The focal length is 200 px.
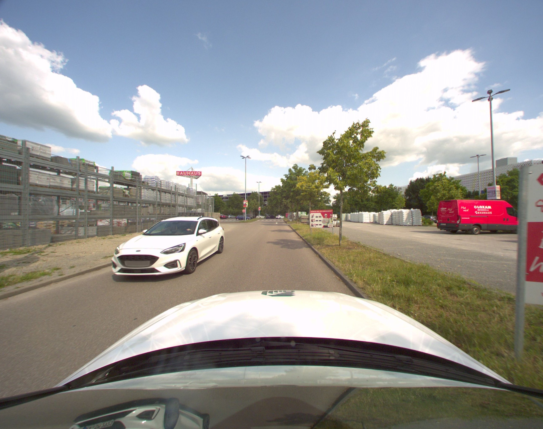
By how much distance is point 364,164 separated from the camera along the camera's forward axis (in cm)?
788

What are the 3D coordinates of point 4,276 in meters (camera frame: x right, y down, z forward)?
(-5.89, 1.35, 4.43)

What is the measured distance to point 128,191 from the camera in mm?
15166

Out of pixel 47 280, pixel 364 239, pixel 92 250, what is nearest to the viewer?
pixel 47 280

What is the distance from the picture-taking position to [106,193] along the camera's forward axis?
13488 mm

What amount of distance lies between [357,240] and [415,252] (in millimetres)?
3240

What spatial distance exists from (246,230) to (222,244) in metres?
11.2

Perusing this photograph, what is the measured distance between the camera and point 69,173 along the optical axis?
11480 mm

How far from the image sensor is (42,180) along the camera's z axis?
375 inches

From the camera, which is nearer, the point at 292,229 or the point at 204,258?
the point at 204,258

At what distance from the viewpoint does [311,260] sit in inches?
261

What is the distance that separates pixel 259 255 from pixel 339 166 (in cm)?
451

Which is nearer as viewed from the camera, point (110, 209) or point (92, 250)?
point (92, 250)

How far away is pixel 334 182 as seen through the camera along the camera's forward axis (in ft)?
23.6

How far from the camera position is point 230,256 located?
7.38 metres

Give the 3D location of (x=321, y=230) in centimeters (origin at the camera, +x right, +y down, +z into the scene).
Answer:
(359, 130, 1563)

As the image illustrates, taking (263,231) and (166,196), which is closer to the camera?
(263,231)

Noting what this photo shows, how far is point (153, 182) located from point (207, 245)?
15005mm

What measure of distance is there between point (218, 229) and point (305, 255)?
3.48 meters

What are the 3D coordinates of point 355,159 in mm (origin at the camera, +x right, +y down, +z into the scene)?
(3237, -2144, 8183)

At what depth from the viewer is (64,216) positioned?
9.85m

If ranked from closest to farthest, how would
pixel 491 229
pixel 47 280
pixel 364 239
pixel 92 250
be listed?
pixel 47 280
pixel 92 250
pixel 364 239
pixel 491 229

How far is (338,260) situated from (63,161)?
13.9m
